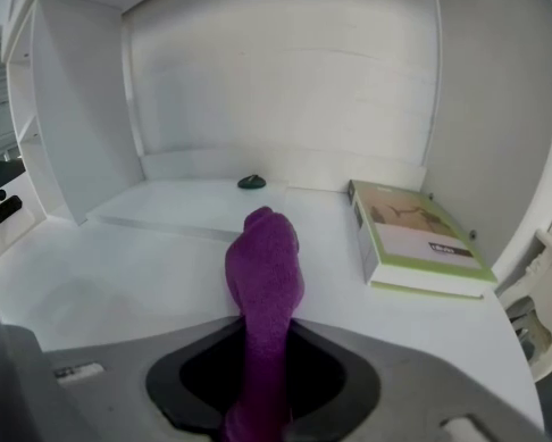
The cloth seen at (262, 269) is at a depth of 0.10 metres.
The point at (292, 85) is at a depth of 0.28 metres.
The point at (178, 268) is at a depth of 0.16 metres.
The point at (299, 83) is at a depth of 0.28 metres.
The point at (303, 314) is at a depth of 0.13 metres.
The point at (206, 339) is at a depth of 0.07 metres.
